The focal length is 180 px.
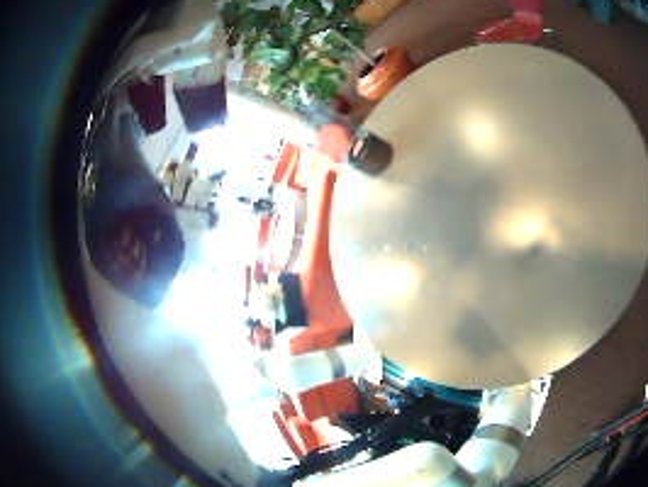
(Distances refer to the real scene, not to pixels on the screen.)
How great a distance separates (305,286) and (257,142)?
16.845 feet

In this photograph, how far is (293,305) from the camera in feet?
3.973

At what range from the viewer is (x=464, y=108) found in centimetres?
24.7

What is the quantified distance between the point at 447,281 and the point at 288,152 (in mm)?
3562

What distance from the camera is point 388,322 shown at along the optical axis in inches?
16.76

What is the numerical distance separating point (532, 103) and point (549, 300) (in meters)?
0.361

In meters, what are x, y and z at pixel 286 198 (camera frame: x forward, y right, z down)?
(4.014, -0.832, -0.915)

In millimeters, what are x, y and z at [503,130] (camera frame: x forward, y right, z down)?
(175, 307, -204)

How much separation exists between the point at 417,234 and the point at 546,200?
0.874 ft

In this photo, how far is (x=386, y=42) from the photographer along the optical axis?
2.049 metres

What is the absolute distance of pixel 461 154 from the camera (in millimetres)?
262

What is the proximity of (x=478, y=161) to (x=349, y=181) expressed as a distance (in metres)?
0.474

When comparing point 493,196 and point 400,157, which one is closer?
point 493,196

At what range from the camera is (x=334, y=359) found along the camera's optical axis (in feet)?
1.661

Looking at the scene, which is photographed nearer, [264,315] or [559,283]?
[559,283]

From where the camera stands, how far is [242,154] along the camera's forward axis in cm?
499.2

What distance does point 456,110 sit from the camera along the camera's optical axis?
0.870ft

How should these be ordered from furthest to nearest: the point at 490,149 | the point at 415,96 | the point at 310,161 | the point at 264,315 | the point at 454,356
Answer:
1. the point at 310,161
2. the point at 264,315
3. the point at 415,96
4. the point at 454,356
5. the point at 490,149

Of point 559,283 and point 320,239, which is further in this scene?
point 320,239

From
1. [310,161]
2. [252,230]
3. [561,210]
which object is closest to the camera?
[561,210]

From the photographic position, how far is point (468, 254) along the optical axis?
252 millimetres

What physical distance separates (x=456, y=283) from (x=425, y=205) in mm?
180

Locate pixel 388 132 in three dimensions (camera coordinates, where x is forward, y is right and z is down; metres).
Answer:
(0.485, 0.180, -0.349)
